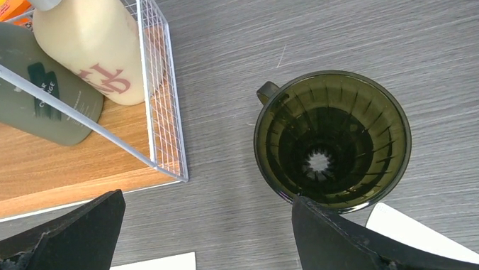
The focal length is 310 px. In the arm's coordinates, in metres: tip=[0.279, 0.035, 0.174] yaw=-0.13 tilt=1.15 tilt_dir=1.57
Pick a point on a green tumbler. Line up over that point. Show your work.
Green tumbler: at (334, 143)
Going straight down, the gripper lands at: (255, 222)
Offset right in the image ≈ 0.077 m
Offset up in the image ≈ 0.068 m
Image right, in the arm's axes = (cos(yaw), sin(yaw)) = (cos(-0.13), sin(-0.13)) = (0.992, -0.130)
Image up, in the arm's axes = (-sin(yaw), cos(yaw)) = (0.130, 0.992)
Move = offset right · image right + offset up · image up = 0.077 · (0.992, -0.130) + 0.068 · (0.130, 0.992) = (0.085, 0.057) m
New position = tip + move = (0.279, 0.035) + (0.085, 0.057) = (0.364, 0.092) m
Distance to move = √(0.085² + 0.057²) = 0.102 m
Lined up before moving (within 0.02 m)? 0.102 ≥ 0.02, so no
